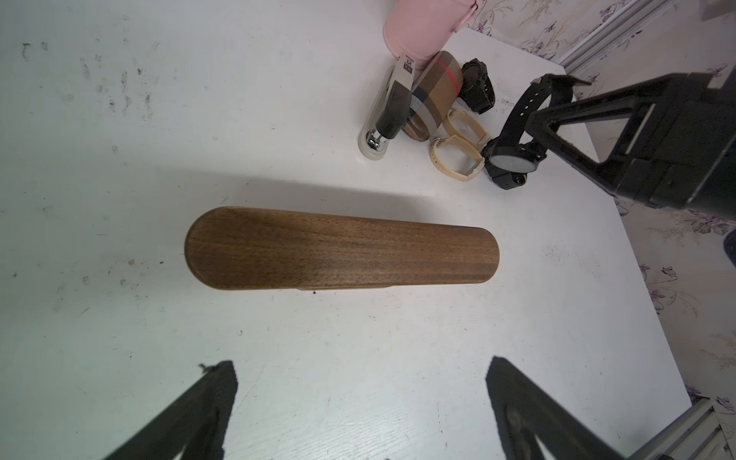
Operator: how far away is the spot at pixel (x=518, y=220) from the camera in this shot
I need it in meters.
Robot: 0.405 m
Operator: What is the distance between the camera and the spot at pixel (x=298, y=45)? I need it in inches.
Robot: 12.7 in
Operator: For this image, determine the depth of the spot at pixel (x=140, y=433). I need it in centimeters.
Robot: 6.3 cm
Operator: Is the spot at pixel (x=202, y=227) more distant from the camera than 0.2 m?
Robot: no
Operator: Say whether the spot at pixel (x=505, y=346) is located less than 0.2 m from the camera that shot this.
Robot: no
